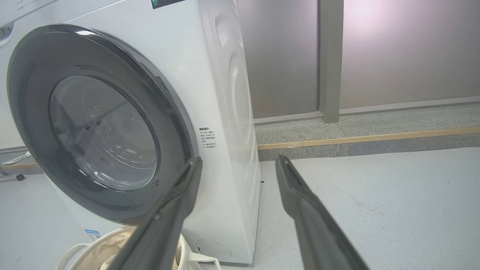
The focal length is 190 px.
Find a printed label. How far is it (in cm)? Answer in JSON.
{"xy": [207, 133], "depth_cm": 39.3}
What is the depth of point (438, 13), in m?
0.943
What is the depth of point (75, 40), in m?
0.312
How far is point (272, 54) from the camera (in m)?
1.197
